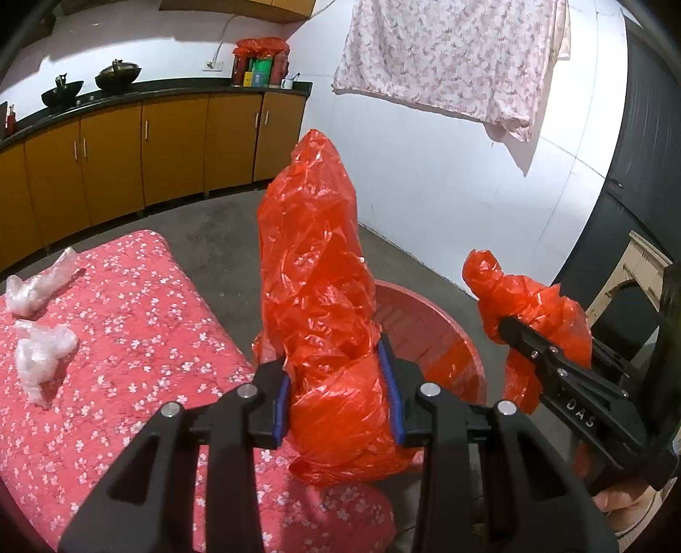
### In terms of distance from the camera, does the spot at (298, 175) exceed the spot at (213, 247)? True or false?
False.

### Ranking the spot at (451, 118) and the spot at (321, 263) by distance from the camera, which comes out farther?
The spot at (451, 118) is more distant.

### What depth would a depth sensor at the camera report for the spot at (246, 340)?
It's roughly 32.3 inches from the lens.

### Does the camera see the spot at (302, 252) at a greater distance than the spot at (403, 139)? True or false?
False.

### How much distance lies between the spot at (321, 263) and the spot at (298, 175), point to point?
Approximately 1.5 inches.

### Checking: how far is the spot at (302, 252) from the spot at (213, 247)?
Estimated: 48.9 inches.

